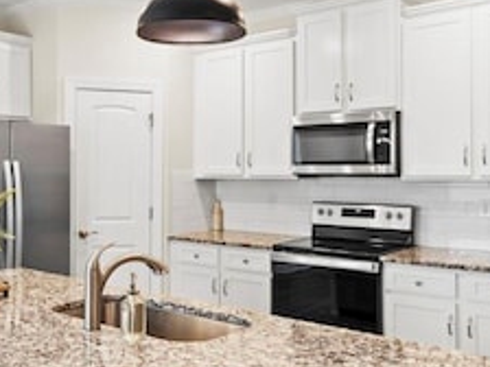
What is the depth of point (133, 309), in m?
1.944
